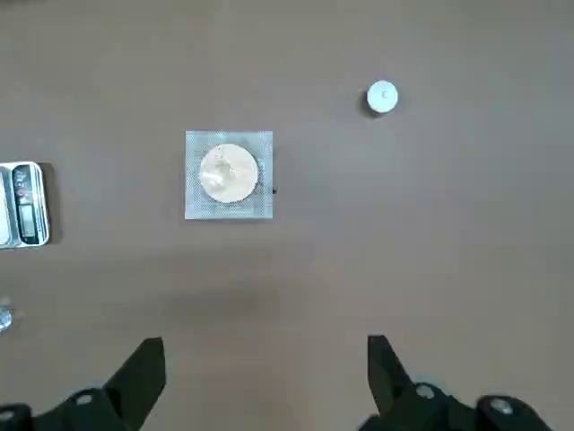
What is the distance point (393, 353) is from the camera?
12.2 cm

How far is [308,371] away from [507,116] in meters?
0.59

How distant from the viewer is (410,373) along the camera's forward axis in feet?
2.13

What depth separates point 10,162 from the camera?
621 mm

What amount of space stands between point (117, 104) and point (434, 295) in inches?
26.50

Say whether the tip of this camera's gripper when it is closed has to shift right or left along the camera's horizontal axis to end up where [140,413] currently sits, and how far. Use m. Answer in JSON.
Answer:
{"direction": "left", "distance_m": 0.045}

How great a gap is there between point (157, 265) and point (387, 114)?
0.50m

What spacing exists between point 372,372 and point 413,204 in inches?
21.06

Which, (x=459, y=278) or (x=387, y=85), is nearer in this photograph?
(x=387, y=85)

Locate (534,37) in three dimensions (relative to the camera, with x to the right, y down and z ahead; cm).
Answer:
(43.7, -31.8, 61.1)

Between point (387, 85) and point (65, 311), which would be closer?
point (387, 85)

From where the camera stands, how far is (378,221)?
2.075 ft

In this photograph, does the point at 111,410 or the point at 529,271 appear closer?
the point at 111,410

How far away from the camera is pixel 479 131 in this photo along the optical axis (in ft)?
2.04

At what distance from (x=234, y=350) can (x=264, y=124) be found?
16.53 inches

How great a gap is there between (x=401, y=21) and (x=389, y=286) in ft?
1.56

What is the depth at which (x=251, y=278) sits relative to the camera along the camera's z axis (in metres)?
0.64

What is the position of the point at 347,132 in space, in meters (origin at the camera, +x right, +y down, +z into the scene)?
(0.106, -0.151, 0.622)

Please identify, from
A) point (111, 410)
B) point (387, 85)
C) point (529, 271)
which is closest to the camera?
point (111, 410)

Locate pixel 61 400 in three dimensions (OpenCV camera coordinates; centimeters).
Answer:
(-42.8, 34.7, 65.1)

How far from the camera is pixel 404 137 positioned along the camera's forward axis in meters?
0.62

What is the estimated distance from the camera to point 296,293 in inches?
25.22

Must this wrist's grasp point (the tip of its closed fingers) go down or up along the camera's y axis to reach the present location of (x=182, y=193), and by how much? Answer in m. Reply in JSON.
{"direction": "up", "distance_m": 0.097}

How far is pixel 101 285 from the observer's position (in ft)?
2.09

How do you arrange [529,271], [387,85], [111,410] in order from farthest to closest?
[529,271]
[387,85]
[111,410]

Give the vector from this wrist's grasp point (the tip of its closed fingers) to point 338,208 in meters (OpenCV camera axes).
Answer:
(0.100, -0.070, 0.475)

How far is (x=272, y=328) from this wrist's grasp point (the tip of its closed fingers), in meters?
0.51
